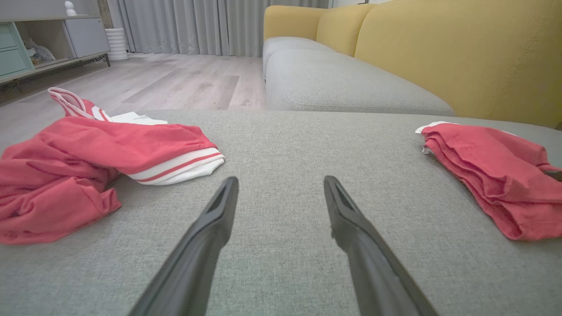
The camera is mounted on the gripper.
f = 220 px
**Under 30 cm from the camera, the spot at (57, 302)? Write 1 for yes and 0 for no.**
1

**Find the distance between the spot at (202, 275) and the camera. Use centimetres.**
6.5

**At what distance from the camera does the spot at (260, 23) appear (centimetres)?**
319.0

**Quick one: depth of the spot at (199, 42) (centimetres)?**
326.2

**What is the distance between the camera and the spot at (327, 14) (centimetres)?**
214.3

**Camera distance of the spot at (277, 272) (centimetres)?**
15.2

